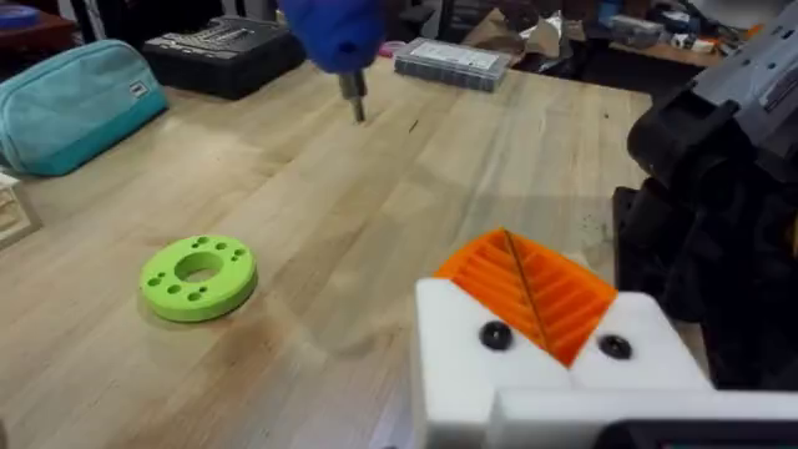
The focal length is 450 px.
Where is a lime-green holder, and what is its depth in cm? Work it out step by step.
Location: (187, 299)
Edge pixels: (140, 278), (256, 278)
Apparent size = 256 - 140 = 116 px
Actual size ~ 8.9 cm
Distance from the camera = focal length * actual size / apparent size = 450 * 8.9 / 116 = 34.5 cm
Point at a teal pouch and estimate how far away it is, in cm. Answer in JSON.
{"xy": [79, 101], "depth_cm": 51.9}
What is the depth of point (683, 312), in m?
0.39
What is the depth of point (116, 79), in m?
0.57
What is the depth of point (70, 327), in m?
0.34
